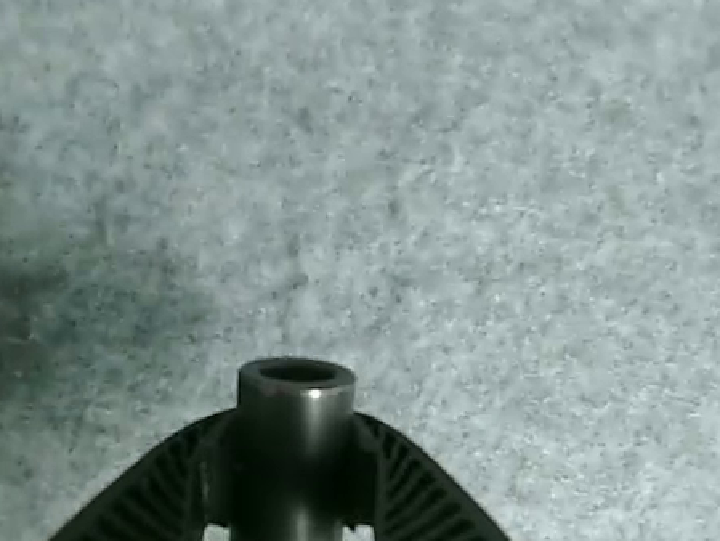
How far would I have to move to get from point x=252, y=113 to point x=555, y=37 in a straight line (meters)? No need to be exact. Reply in plain English.
The segment joining point x=252, y=113 and point x=555, y=37 has a length of 0.08 meters.
How far are point x=481, y=432 and point x=145, y=509 from each other (meters)? No need to be exact. Reply in plain English.
The estimated distance from point x=145, y=509 to point x=481, y=432 is 0.10 meters.
depth from camera for point x=37, y=10
In meters, please. No need to be exact. Reply in plain English.
The camera sees point x=37, y=10 at a depth of 0.16 meters.
distance from camera to point x=145, y=509 (meters)? No need to be exact. Reply in plain English.
The estimated depth of point x=145, y=509 from the camera is 0.10 meters.
